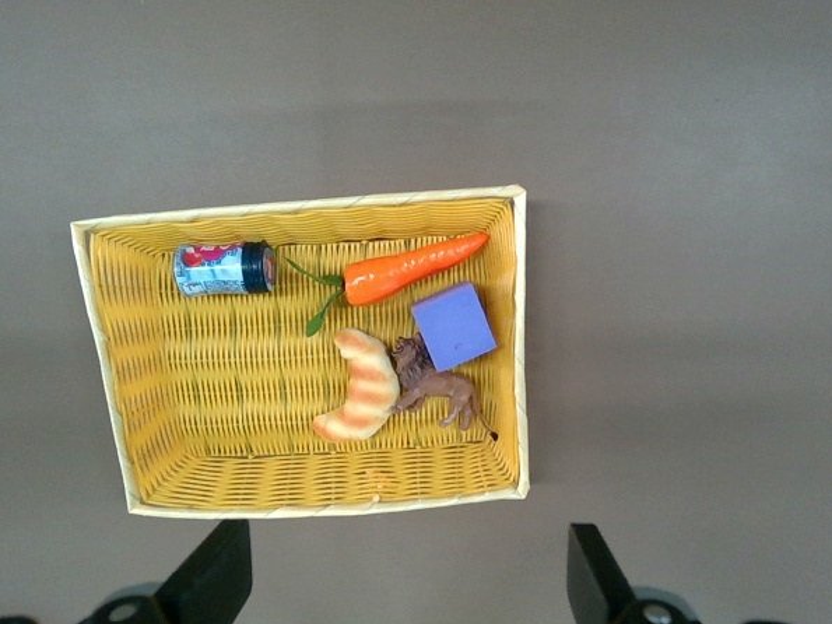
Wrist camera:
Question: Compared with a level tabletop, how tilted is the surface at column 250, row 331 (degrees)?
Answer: 0

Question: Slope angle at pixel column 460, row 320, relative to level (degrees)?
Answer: 10

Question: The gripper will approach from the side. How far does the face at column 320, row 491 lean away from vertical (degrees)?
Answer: 27

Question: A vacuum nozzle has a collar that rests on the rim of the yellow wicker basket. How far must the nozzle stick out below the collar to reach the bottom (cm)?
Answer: 6.3

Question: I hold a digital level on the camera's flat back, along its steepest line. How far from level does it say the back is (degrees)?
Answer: 9

